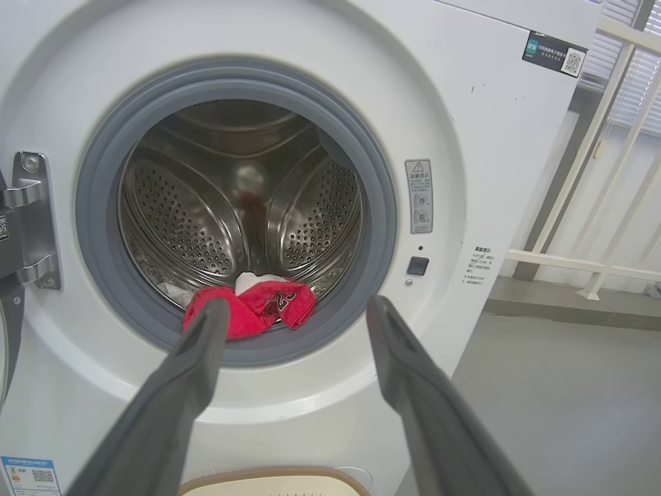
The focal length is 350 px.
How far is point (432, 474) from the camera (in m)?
0.061
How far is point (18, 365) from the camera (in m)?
0.378
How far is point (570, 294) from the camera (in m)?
1.581
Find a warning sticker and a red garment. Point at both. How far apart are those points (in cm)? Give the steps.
Warning sticker: pixel (31, 477), depth ≈ 46.1 cm
Red garment: pixel (275, 299), depth ≈ 49.2 cm
Gap in the image plane ≈ 42.0 cm
Depth gap = 49.2 - 46.1 = 3.1 cm
Total distance = sqrt(gap in the image plane^2 + depth gap^2) = sqrt(42.0^2 + 3.1^2) = 42.1 cm
